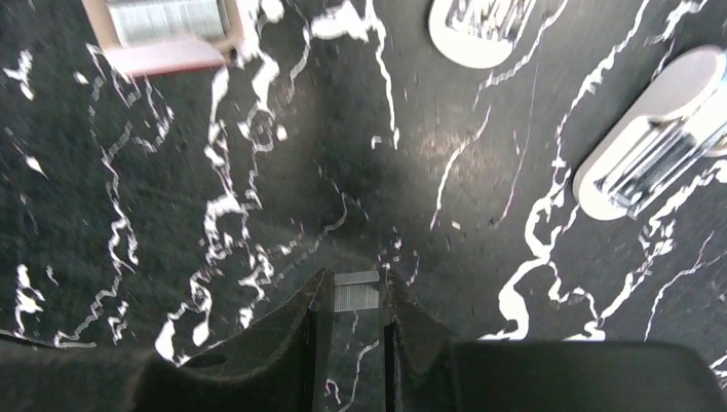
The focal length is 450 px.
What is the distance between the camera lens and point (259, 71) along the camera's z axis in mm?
160

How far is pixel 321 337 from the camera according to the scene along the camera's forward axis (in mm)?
129

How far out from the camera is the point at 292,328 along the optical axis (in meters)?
0.092

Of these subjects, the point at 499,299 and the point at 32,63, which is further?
the point at 499,299

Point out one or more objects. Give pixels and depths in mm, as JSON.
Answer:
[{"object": "tray", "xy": [162, 14], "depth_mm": 146}]

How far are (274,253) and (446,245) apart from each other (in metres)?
0.074

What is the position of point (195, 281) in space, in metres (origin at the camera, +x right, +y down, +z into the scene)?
(-0.075, 0.034, 0.201)

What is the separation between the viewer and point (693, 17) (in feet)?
0.491

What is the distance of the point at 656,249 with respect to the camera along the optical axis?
191 mm

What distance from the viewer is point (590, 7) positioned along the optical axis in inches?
5.87

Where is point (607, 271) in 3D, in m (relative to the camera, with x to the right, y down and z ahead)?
(0.111, 0.030, 0.197)

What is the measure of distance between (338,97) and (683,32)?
122 millimetres

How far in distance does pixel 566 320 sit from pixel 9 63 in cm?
25.0

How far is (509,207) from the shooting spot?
0.600 ft

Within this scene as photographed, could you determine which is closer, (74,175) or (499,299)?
(74,175)

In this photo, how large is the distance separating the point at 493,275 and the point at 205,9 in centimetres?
15.3

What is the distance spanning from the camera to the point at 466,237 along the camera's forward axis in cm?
18.9
